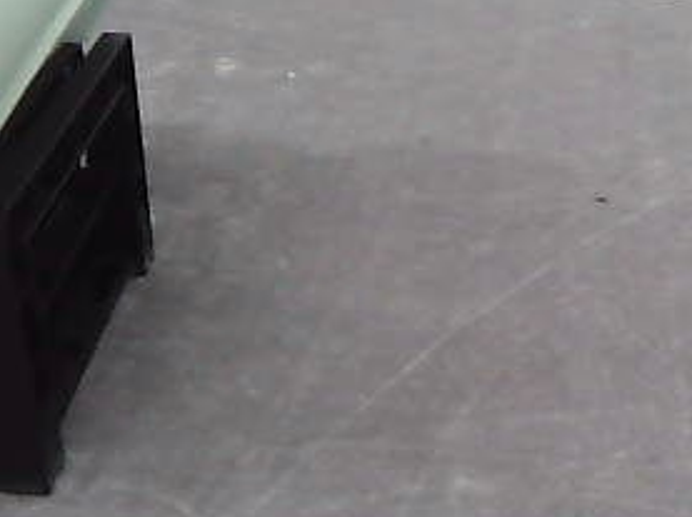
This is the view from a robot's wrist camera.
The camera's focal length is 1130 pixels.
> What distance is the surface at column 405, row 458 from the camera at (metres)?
0.31m
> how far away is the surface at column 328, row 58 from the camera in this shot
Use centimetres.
56cm
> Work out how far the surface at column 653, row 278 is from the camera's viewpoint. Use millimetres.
397mm
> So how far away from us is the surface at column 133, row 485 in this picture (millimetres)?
302mm
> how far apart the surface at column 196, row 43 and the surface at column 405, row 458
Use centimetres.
31cm
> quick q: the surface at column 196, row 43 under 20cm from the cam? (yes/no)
no
